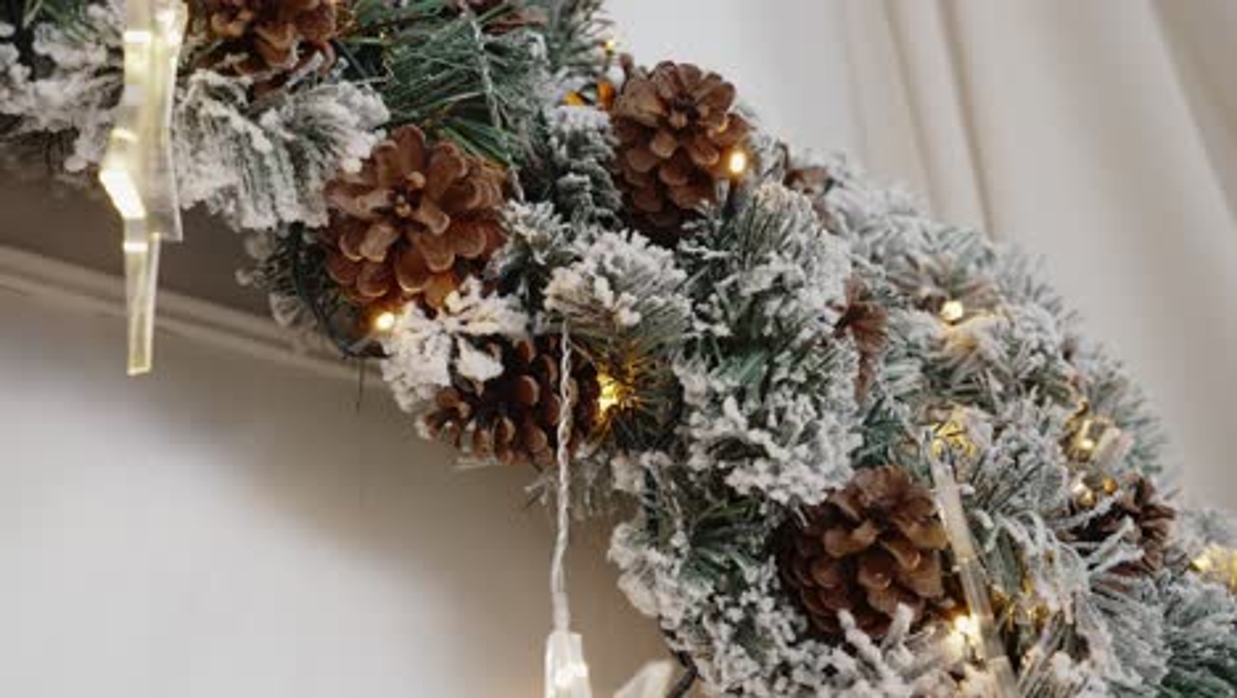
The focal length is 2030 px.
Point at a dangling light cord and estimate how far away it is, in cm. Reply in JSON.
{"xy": [564, 490], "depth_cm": 63.8}
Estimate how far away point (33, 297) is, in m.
0.668
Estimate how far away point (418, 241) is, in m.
0.637
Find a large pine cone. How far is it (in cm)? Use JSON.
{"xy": [413, 223], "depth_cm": 63.7}
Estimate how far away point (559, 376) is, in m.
0.661
